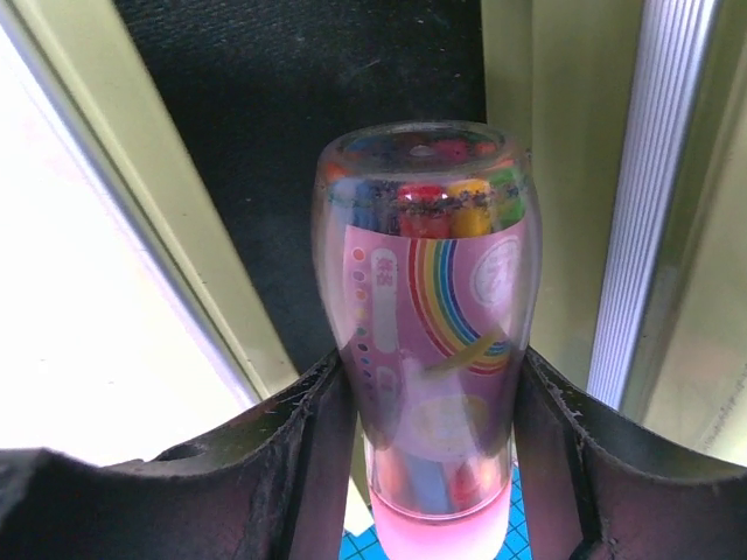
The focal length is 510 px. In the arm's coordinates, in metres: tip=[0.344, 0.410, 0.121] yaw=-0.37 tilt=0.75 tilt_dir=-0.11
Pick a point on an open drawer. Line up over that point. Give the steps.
Open drawer: pixel (305, 105)
Where the gripper would land: (292, 232)
Gap right in the picture ≈ 0.014 m
Gap up in the picture ≈ 0.047 m
Picture right, in the arm's axes = (cos(yaw), sin(yaw)) = (cos(-0.37), sin(-0.37)) = (0.932, -0.362)
Picture up, in the arm's axes = (-sin(yaw), cos(yaw)) = (0.362, 0.932)
Move = gap right × picture right + gap up × picture up = 0.014 × (0.932, -0.362) + 0.047 × (0.362, 0.932) = (0.030, 0.039) m
Goal = tip + move = (0.344, 0.410) + (0.030, 0.039) = (0.374, 0.449) m
Distance to move = √(0.030² + 0.039²) = 0.049 m
Lined up to begin with (within 0.02 m)? 0.049 ≥ 0.02, so no
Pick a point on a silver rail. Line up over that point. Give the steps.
Silver rail: pixel (643, 198)
Where the gripper would land: (292, 232)
Gap right in the picture ≈ 0.031 m
Gap up in the picture ≈ 0.055 m
Picture right, in the arm's axes = (cos(yaw), sin(yaw)) = (cos(-0.37), sin(-0.37)) = (0.932, -0.362)
Picture up, in the arm's axes = (-sin(yaw), cos(yaw)) = (0.362, 0.932)
Move = gap right × picture right + gap up × picture up = 0.031 × (0.932, -0.362) + 0.055 × (0.362, 0.932) = (0.049, 0.040) m
Goal = tip + move = (0.344, 0.410) + (0.049, 0.040) = (0.393, 0.450) m
Distance to move = √(0.049² + 0.040²) = 0.063 m
Lined up to begin with (within 0.02 m)? 0.063 ≥ 0.02, so no
